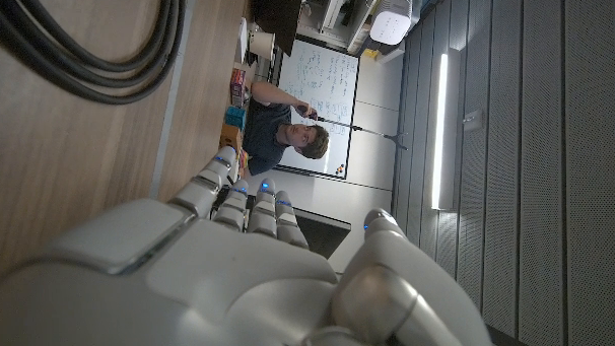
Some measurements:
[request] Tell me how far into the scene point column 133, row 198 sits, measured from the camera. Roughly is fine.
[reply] 0.2 m
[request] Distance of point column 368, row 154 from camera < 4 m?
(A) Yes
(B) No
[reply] (A)
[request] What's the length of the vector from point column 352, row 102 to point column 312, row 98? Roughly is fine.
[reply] 0.4 m
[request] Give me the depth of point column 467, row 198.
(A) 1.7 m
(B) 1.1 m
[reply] (A)
